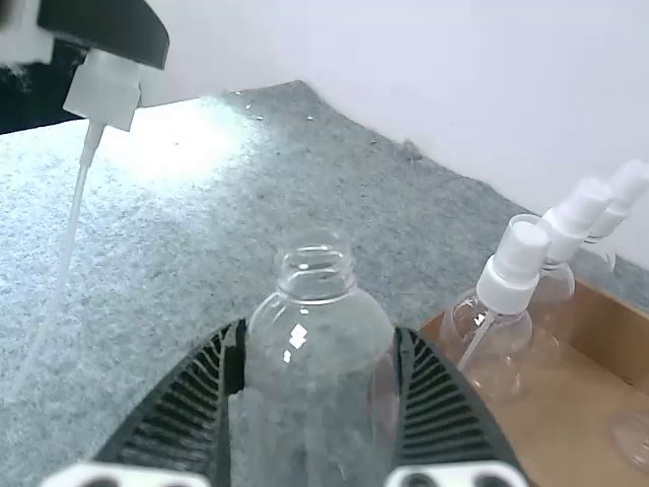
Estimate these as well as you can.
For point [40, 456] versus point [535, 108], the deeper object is point [535, 108].
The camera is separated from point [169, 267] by 36 centimeters.
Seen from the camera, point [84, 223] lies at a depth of 38 centimeters.
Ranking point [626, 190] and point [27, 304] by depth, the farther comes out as point [27, 304].
